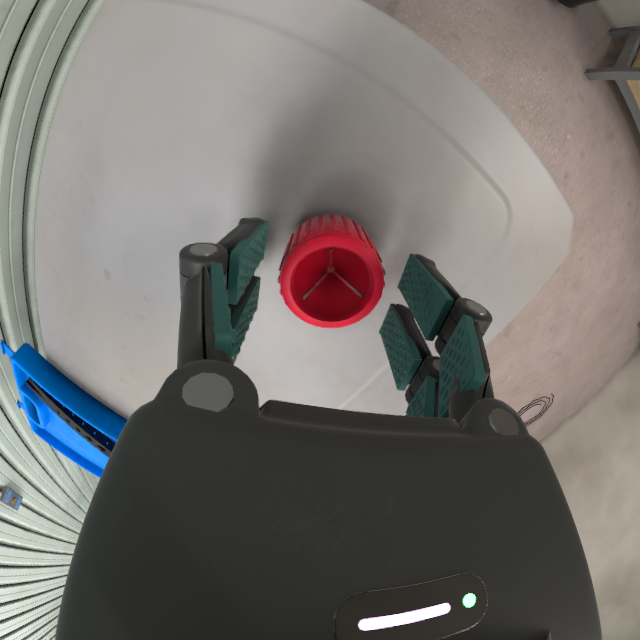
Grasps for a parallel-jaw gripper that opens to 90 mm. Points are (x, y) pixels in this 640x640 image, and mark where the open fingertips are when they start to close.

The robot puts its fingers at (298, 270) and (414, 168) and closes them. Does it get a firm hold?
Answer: No

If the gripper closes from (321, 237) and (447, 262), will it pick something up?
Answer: No

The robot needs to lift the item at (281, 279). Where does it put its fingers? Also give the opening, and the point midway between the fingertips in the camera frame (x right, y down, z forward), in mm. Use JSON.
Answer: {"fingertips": [[264, 267], [393, 256]], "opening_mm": 76, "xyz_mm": [5, -34, 156]}

